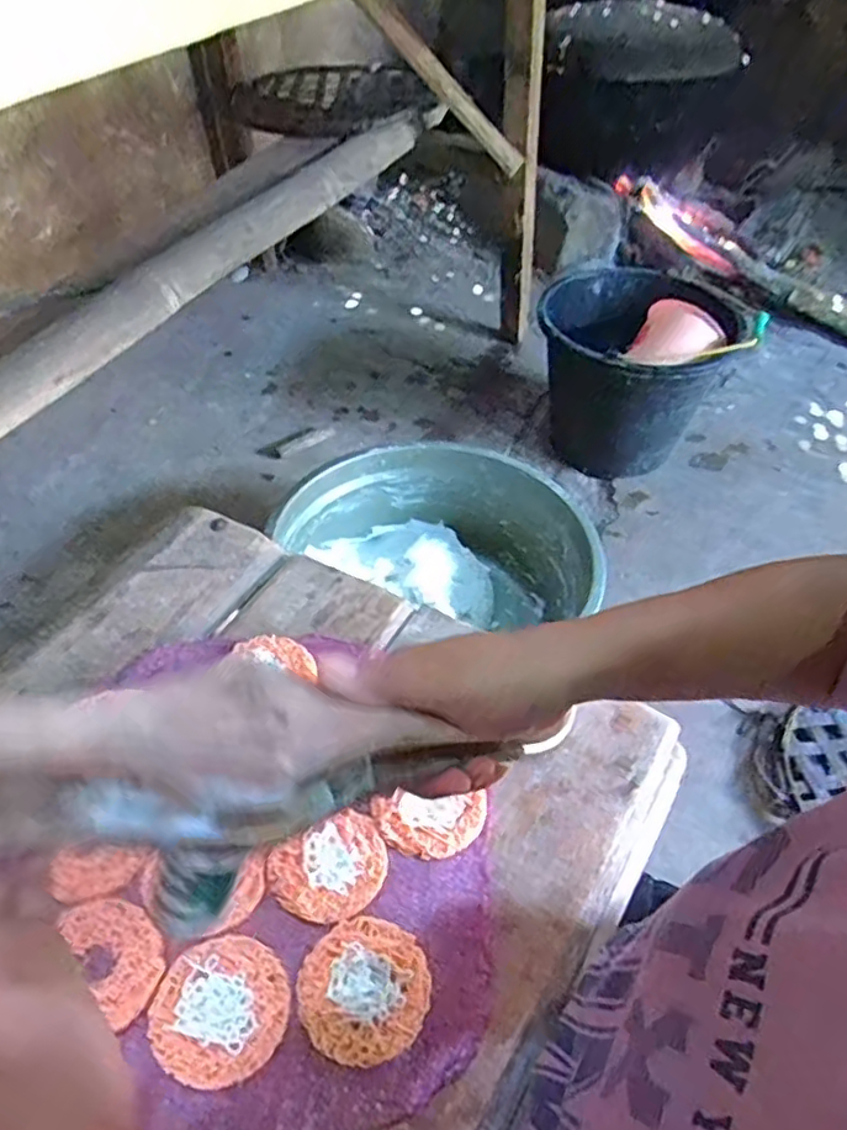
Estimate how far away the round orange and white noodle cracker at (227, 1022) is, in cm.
44.4
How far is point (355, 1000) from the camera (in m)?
0.452
